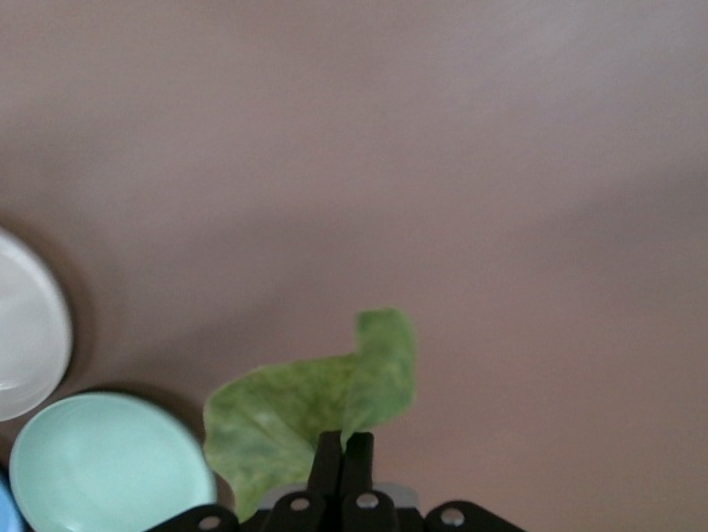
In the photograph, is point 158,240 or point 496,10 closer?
point 496,10

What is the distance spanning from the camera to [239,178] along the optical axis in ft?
1.459

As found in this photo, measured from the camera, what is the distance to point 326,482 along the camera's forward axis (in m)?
0.128

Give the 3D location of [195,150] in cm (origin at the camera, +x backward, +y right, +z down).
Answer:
(-44.2, -13.4, -9.8)

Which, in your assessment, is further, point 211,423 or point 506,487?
point 506,487

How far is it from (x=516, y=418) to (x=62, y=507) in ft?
1.494

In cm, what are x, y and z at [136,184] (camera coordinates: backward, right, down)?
(-45.4, -18.7, -7.0)

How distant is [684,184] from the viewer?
41.1 cm

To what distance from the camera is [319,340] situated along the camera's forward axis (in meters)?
0.474

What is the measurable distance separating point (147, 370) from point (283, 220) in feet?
0.648

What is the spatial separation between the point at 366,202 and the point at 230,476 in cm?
29.8

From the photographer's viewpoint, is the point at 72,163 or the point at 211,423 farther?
the point at 72,163

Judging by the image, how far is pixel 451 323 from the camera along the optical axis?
0.459 meters

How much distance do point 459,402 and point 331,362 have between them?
0.329 meters

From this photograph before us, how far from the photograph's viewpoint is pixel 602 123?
40.6 centimetres

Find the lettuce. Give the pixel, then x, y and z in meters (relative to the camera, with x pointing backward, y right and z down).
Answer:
[312, 415], at (-0.171, -0.014, 0.049)

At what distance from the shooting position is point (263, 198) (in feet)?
1.466

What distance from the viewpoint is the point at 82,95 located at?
44.0 centimetres
